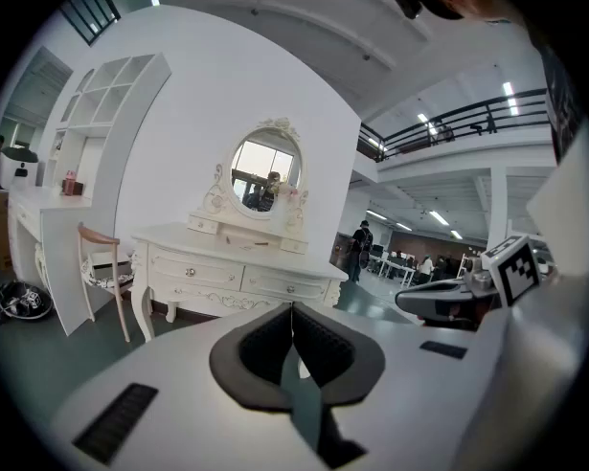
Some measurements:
Query: For this image, determine the depth of the small knob at 190,273.
Result: around 46.8 centimetres
Query: For this image, determine the depth of point 199,255.
Result: around 47.1 centimetres
Query: For this image, determine the depth of point 398,178.
Result: around 243.7 centimetres
Query: For this image, determine the depth of point 300,276.
Result: around 59.9 centimetres
Query: For this image, determine the depth of point 214,258.
Result: around 49.4 centimetres
Query: For this image, determine the depth of point 239,124.
Result: around 76.2 centimetres
Query: what is distance of point 326,178 to the camera
Result: around 101.1 centimetres
Query: Camera-to-point 261,128 range?
Result: around 79.2 centimetres
